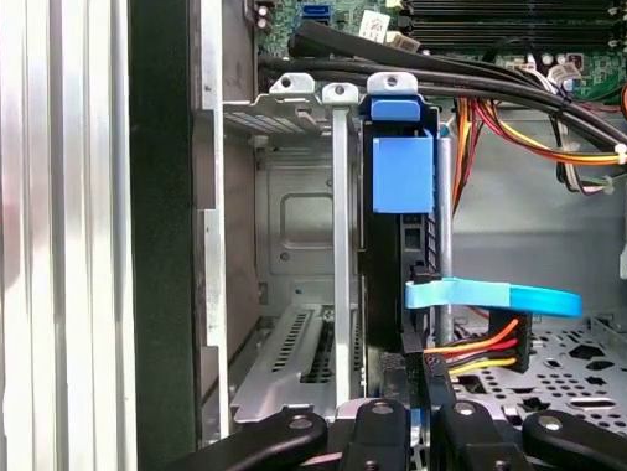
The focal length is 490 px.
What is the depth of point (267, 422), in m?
0.11
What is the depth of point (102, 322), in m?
0.32
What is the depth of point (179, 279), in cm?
15.1
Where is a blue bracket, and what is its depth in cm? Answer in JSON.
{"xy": [449, 291], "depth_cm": 16.1}
